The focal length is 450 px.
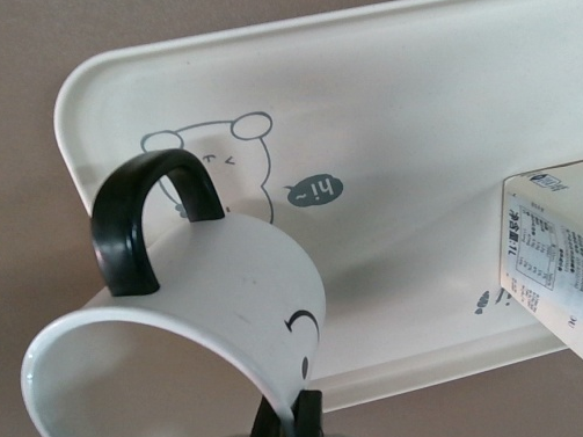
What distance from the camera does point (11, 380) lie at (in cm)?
24.7

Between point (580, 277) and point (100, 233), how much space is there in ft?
0.654

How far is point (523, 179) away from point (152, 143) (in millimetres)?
183

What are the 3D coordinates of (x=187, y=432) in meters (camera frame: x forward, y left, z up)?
(0.188, 0.044, -0.091)

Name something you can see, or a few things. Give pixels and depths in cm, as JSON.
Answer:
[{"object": "cup", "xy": [179, 358], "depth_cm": 20.5}]

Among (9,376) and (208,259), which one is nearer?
(208,259)

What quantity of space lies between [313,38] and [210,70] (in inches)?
1.81

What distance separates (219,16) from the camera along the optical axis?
0.192 m

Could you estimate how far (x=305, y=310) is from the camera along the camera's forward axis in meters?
0.166

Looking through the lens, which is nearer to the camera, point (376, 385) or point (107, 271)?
point (107, 271)

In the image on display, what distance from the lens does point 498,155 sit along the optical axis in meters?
0.228

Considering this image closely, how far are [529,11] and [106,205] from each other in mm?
198

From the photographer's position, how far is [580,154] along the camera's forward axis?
234 mm

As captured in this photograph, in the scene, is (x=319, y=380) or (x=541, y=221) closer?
(x=541, y=221)

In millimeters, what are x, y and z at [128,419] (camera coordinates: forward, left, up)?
(178, 65, -80)

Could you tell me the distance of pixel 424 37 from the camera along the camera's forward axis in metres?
0.202

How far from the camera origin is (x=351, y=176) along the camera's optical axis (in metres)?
0.223

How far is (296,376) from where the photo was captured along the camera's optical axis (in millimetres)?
145
